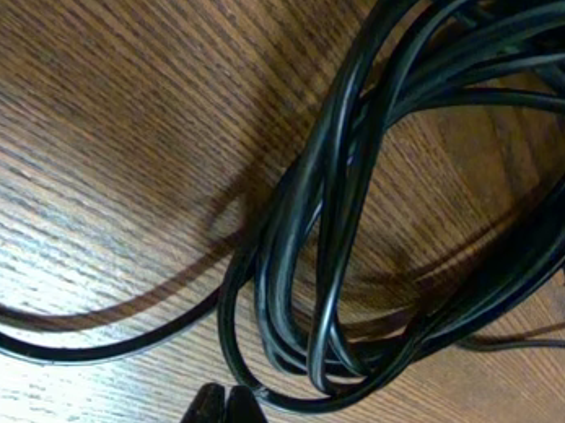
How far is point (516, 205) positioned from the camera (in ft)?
0.533

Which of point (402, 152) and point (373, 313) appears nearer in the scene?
point (402, 152)

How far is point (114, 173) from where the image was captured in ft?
0.298

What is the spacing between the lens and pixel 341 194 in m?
0.100

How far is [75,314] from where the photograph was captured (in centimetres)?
10.4

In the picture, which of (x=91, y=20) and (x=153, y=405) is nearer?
(x=91, y=20)

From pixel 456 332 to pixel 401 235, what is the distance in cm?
4.6

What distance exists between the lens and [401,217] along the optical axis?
13.8cm

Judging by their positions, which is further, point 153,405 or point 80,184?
point 153,405

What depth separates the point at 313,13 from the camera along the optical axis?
93mm

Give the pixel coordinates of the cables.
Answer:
[284,283]

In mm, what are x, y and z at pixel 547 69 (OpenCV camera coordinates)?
(54, -29, 113)

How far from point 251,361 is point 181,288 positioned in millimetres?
40

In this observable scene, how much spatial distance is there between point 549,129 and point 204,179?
99 mm

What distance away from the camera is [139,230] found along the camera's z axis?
100 millimetres

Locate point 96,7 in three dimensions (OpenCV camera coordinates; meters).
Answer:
(-0.027, -0.029, 0.075)

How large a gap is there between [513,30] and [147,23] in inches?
2.53

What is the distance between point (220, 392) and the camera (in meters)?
0.087
